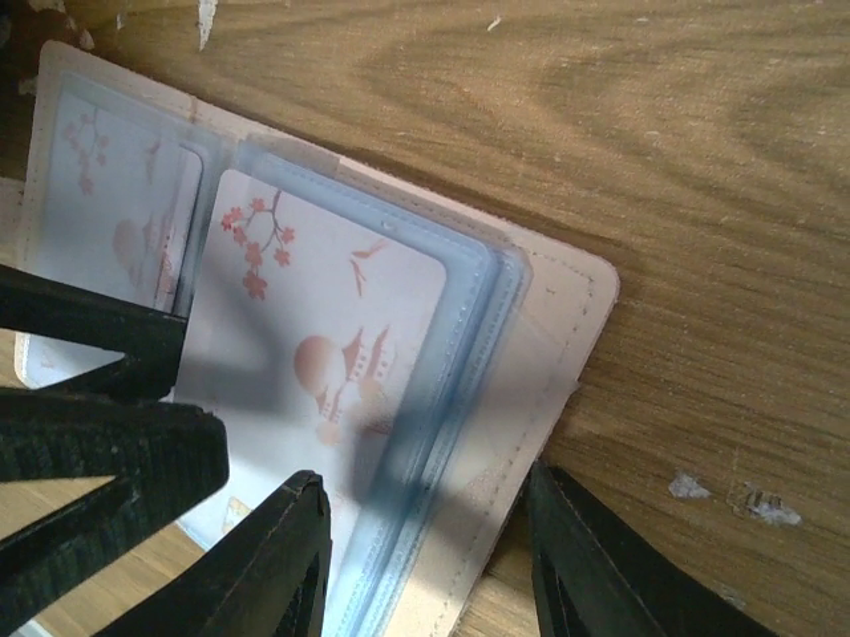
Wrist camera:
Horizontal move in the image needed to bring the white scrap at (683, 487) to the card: left.
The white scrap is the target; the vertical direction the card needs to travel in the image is down.
